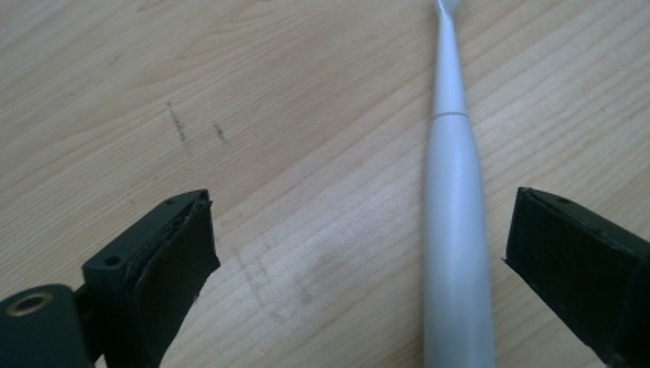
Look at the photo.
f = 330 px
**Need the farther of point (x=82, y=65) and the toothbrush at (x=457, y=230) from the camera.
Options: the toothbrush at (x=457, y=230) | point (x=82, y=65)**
point (x=82, y=65)

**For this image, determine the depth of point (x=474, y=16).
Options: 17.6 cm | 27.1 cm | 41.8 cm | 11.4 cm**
17.6 cm

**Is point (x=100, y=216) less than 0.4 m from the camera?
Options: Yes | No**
Yes

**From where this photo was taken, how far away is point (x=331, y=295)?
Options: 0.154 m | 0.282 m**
0.154 m

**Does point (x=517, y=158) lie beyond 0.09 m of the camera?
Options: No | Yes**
Yes

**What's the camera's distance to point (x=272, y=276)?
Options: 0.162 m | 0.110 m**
0.162 m

